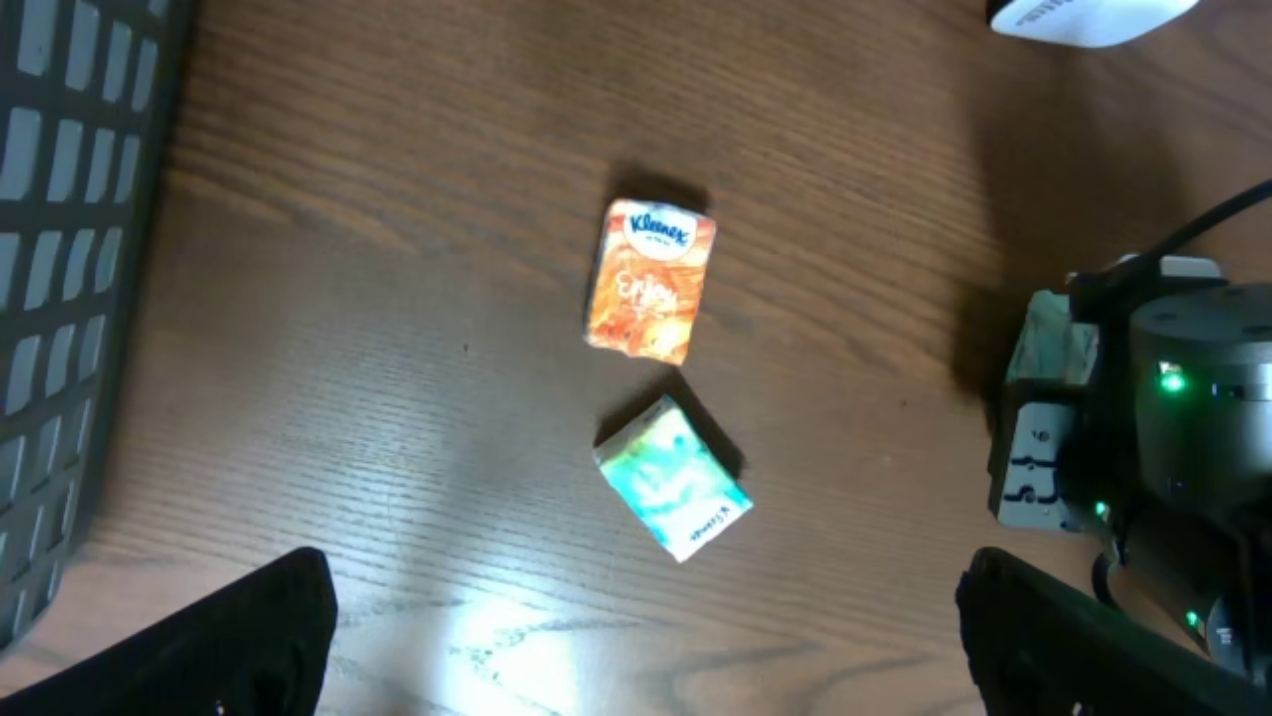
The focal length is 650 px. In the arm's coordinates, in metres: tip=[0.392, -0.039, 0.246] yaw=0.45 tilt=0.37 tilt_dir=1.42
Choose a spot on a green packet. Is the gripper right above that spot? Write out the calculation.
Green packet: pixel (668, 478)
Where the gripper would land: (538, 350)
Offset right in the image ≈ 0.064 m
Offset up in the image ≈ -0.063 m
Image right, in the arm's axes = (cos(yaw), sin(yaw)) = (cos(0.45), sin(0.45)) = (0.900, 0.435)
Image up, in the arm's axes = (-sin(yaw), cos(yaw)) = (-0.435, 0.900)
Move = offset right * image right + offset up * image up = 0.064 * (0.900, 0.435) + (-0.063) * (-0.435, 0.900) = (0.085, -0.029) m
Goal = tip + move = (0.392, -0.039) + (0.085, -0.029) = (0.477, -0.068) m
Distance to move = sqrt(0.085^2 + (-0.029)^2) = 0.090 m
Lined up (within 0.02 m)? 0.090 >= 0.02, so no
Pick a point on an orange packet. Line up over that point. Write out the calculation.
Orange packet: pixel (656, 237)
Where the gripper would land: (538, 350)
Offset right in the image ≈ 0.056 m
Offset up in the image ≈ 0.058 m
Image right, in the arm's axes = (cos(yaw), sin(yaw)) = (cos(0.45), sin(0.45)) = (0.900, 0.435)
Image up, in the arm's axes = (-sin(yaw), cos(yaw)) = (-0.435, 0.900)
Move = offset right * image right + offset up * image up = 0.056 * (0.900, 0.435) + 0.058 * (-0.435, 0.900) = (0.025, 0.077) m
Goal = tip + move = (0.392, -0.039) + (0.025, 0.077) = (0.417, 0.038) m
Distance to move = sqrt(0.025^2 + 0.077^2) = 0.081 m
Lined up before the move (within 0.02 m)? 0.081 >= 0.02, so no
